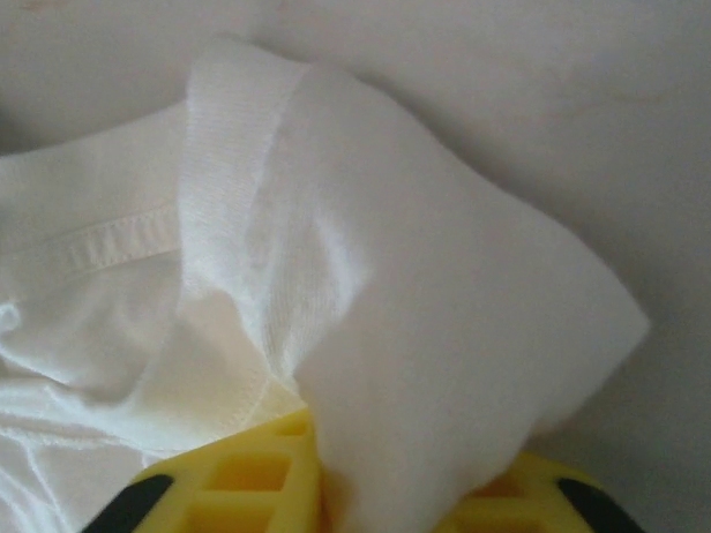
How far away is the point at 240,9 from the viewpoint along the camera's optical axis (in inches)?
3.42

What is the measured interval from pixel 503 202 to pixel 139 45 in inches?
3.52

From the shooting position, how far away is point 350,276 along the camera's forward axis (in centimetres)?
6.3

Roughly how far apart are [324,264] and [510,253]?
0.087ft

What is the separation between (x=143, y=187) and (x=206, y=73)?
0.039 m

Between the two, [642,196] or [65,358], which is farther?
[65,358]

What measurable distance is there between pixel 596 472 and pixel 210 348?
76mm

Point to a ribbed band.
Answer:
(227, 172)

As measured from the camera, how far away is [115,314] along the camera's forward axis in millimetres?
108

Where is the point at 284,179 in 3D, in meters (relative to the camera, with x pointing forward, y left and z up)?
(0.069, 0.011, 0.013)

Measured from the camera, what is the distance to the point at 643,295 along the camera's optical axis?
67 mm

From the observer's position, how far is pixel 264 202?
7.1 cm

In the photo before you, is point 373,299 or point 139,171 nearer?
point 373,299

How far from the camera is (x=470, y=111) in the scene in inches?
2.82

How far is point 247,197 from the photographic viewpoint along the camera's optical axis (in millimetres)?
73

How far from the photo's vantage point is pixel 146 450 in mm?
116

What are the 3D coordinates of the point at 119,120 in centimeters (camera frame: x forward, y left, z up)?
(11.2, 5.9, 3.6)
